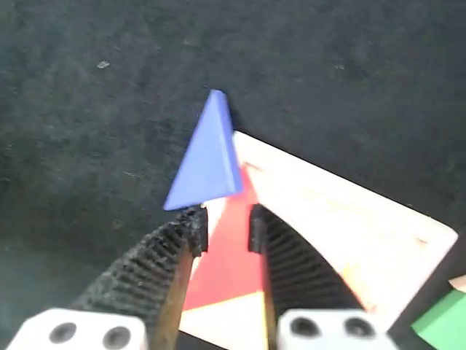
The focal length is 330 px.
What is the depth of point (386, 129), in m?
0.152
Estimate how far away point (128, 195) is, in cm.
16.8
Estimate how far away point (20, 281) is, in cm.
19.0
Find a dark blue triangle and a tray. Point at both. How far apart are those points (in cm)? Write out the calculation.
Dark blue triangle: pixel (207, 161), depth ≈ 15.2 cm
Tray: pixel (408, 227), depth ≈ 16.7 cm
Difference across the image ≈ 10.6 cm
Depth difference = 16.7 − 15.2 = 1.5 cm
Total distance = √(difference across the image² + depth difference²) = √(10.6² + 1.5²) = 10.7 cm
